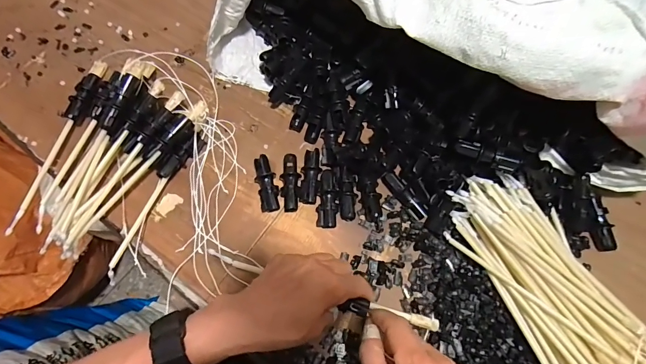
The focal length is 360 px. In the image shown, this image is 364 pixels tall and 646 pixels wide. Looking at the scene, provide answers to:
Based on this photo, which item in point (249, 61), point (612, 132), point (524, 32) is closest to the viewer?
point (524, 32)

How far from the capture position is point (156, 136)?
1.301ft

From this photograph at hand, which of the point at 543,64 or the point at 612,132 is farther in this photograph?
the point at 612,132

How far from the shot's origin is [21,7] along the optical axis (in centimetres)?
46.0

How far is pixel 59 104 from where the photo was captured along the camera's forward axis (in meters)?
0.43

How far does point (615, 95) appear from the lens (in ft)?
1.02

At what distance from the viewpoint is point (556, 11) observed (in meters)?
0.31

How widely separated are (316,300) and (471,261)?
0.21 metres

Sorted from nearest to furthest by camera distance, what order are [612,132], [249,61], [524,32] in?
[524,32], [612,132], [249,61]

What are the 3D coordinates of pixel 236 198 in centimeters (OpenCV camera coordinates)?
(-10.3, 1.9, 42.1)

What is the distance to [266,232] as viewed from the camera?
414 mm

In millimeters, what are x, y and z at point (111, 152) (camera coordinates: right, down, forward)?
(-241, -34, 398)

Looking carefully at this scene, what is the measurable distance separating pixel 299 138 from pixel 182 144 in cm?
14.1

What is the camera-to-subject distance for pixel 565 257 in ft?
1.27

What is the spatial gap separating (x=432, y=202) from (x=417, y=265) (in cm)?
7.7

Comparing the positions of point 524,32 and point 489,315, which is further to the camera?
point 489,315

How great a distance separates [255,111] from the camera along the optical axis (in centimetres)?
45.9

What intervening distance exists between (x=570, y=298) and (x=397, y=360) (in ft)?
0.71

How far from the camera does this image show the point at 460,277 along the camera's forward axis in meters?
0.41

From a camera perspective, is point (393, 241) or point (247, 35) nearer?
point (393, 241)

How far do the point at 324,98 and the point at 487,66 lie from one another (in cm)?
18.8

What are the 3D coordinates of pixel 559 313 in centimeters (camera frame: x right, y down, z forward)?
(24.0, 13.4, 37.5)
